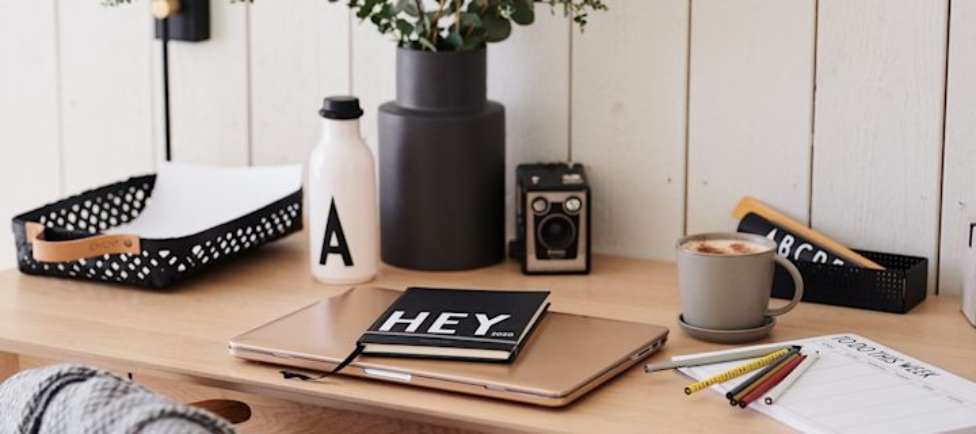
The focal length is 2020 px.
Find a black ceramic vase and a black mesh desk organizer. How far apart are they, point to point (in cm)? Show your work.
Black ceramic vase: at (441, 166), depth ≈ 179.2 cm
Black mesh desk organizer: at (152, 251), depth ≈ 173.9 cm
Offset in the image plane ≈ 25.9 cm
Depth offset = 179.2 - 173.9 = 5.3 cm
Total distance = sqrt(offset in the image plane^2 + depth offset^2) = sqrt(25.9^2 + 5.3^2) = 26.4 cm
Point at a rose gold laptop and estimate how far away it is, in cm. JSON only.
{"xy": [523, 381], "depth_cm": 150.1}
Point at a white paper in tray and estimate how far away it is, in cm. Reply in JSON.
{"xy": [209, 197], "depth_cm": 192.6}
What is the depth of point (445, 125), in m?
1.785
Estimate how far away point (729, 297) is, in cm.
161.3
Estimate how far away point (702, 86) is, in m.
1.820
